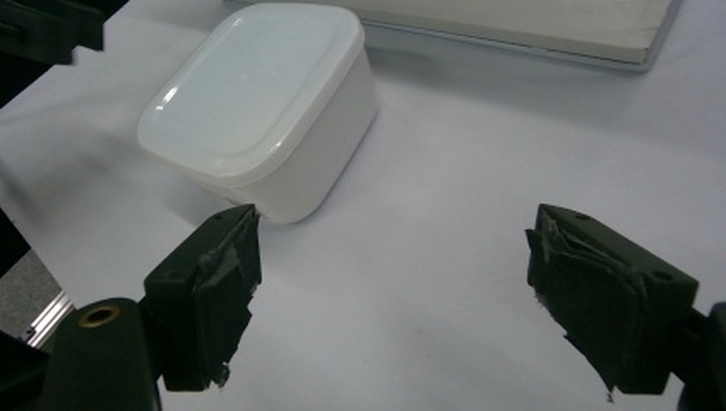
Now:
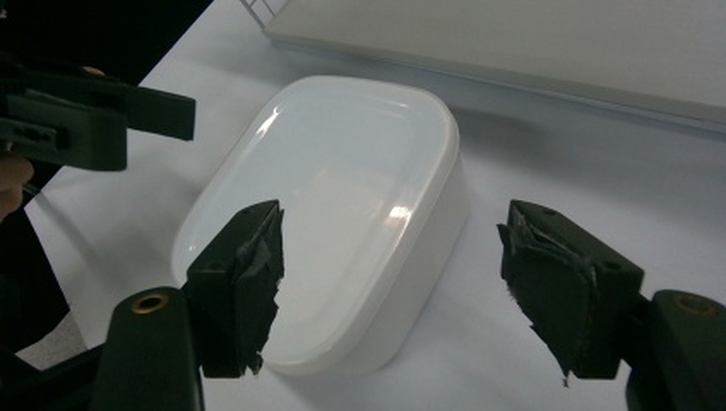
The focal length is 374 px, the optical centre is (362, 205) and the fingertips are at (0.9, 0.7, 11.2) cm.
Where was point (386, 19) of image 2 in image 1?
out of view
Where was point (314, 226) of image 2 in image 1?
[254, 97]
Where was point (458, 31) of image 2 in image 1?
out of view
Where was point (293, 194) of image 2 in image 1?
[240, 79]
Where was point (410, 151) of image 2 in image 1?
[328, 44]
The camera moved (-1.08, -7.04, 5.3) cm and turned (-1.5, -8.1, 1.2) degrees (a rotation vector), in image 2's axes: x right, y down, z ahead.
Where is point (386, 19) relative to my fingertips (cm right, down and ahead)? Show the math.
In image 1: out of view, so can't triangulate
Depth ~ 27.3 cm
Right of the camera = (x - centre x) * depth / focal length = (386 - 362) * 27.3 / 374 = 1.8 cm
Down from the camera = (y - centre y) * depth / focal length = (19 - 205) * 27.3 / 374 = -13.6 cm
From the fingertips = (right, down, depth) - fingertips = (1.8, -13.6, 27.3) - (0.9, 0.7, 11.2) = (0.9, -14.3, 16.1) cm
If I closed now, would that point be between the fingertips? no
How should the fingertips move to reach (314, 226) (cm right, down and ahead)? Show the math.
In image 1: (254, 97)
Lens distortion: small
Corrected for the turn = (254, 97) rotated by (1.5, 8.1, -1.2) degrees = (307, 91)
Shift in y = 91 - 226 = -135 px
Pixels from centre = 91 - 205 = -114 px
Depth = (focal length * move down - pixels from centre * move ahead) / shift = (374 * (-7.04) - (-114) * 5.3) / (-135) = (-2632.96 - (-604.2)) / (-135) = -2028.76 / (-135) = 15.0 cm
Right of the camera = (x - centre x) * depth / focal length = (314 - 362) * 15.0 / 374 = -1.9 cm
Down from the camera = (y - centre y) * depth / focal length = (226 - 205) * 15.0 / 374 = 0.8 cm
From the fingertips = (right, down, depth) - fingertips = (-1.9, 0.8, 15.0) - (0.9, 0.7, 11.2) = (-2.8, 0.1, 3.8) cm
If I closed now, would that point be between the fingertips? no
